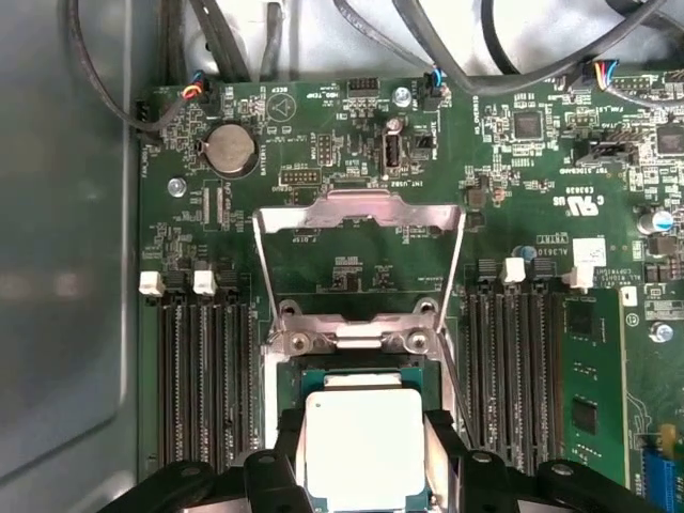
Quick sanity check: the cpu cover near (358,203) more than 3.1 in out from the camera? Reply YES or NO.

YES

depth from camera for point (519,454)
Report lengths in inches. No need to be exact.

6 in

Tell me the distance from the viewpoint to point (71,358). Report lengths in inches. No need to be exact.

5 in

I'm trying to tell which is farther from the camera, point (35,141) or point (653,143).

Point (653,143)

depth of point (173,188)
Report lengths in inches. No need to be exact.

7 in

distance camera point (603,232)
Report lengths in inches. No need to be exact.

7 in

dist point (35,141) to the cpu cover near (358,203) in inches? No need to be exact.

4 in

